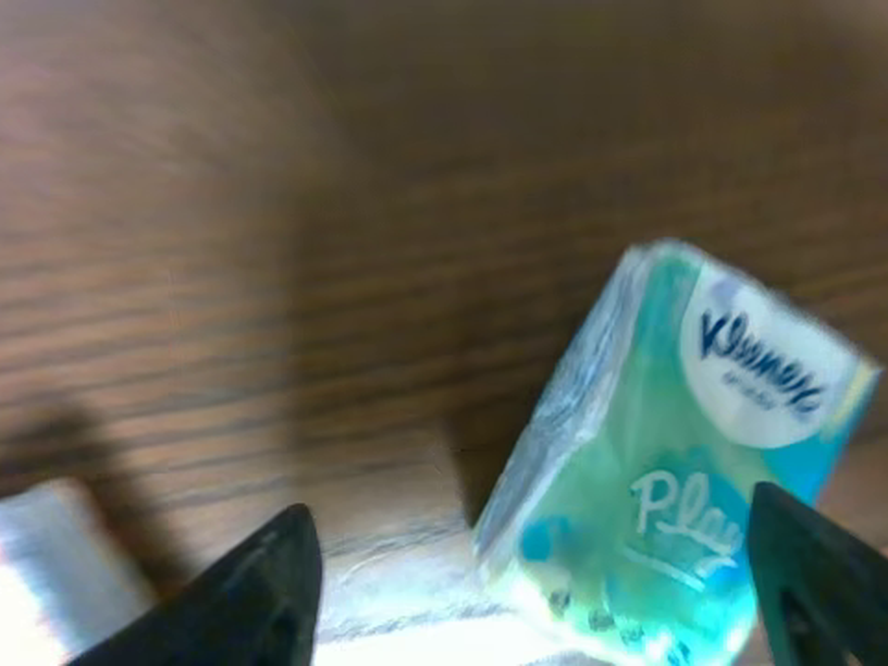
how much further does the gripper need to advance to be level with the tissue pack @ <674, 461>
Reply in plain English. Only counting the approach direction, the tissue pack @ <674, 461> is forward of the fingertip plane by 1.3 cm.
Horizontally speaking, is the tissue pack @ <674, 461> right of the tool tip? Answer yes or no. Yes
